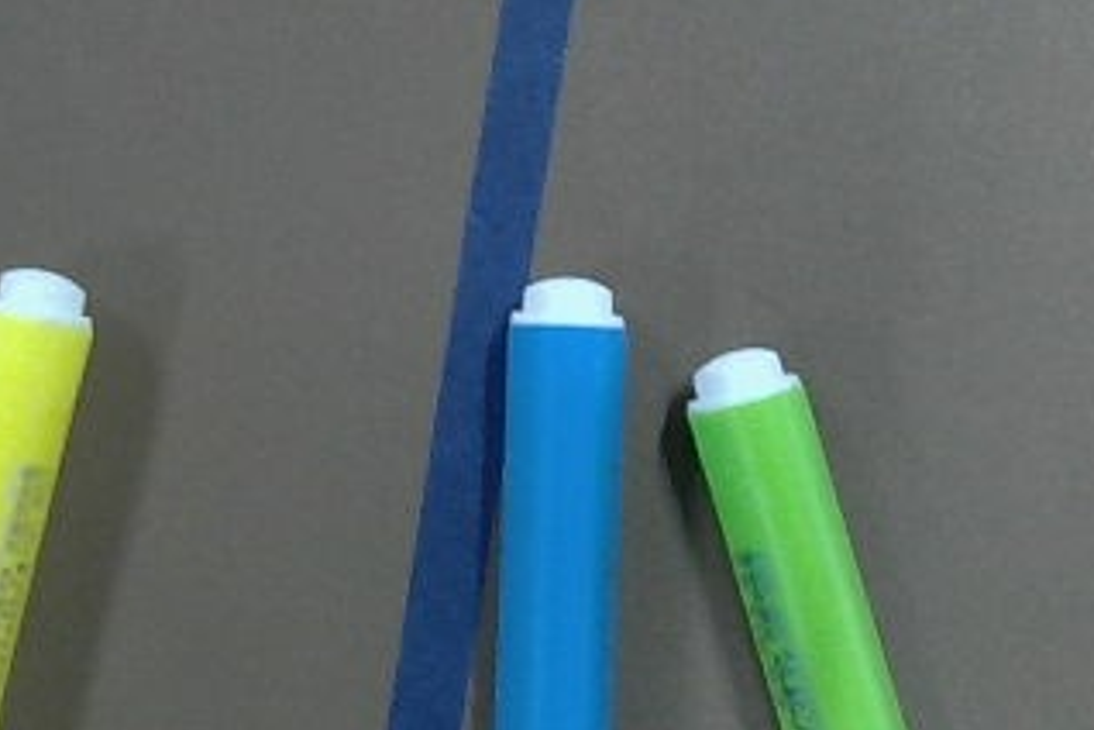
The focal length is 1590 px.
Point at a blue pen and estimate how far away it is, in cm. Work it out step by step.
Pixel: (562, 383)
Edge pixels: (495, 670), (609, 673)
Span in the image = sqrt((609 - 495)^2 + (673 - 670)^2) = 114 px
Actual span: about 1.4 cm
Distance = focal length * actual span / span in the image = 1590 * 1.4 / 114 = 19.5 cm
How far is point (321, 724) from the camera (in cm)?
21.6
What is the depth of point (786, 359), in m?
0.218
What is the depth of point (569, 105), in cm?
22.3
